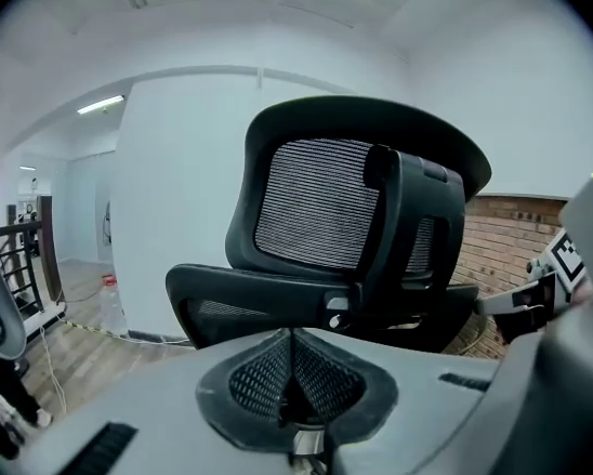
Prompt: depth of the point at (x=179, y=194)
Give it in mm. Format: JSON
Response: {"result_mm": 946}

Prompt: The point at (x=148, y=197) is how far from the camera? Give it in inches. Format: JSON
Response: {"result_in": 35.0}

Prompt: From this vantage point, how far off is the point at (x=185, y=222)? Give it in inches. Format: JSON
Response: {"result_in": 38.6}

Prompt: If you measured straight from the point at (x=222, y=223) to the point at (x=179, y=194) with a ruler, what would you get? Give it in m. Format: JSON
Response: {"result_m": 0.368}

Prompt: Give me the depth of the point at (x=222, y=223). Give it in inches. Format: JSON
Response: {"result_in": 41.1}

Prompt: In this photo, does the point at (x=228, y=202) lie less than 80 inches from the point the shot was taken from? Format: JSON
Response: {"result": true}

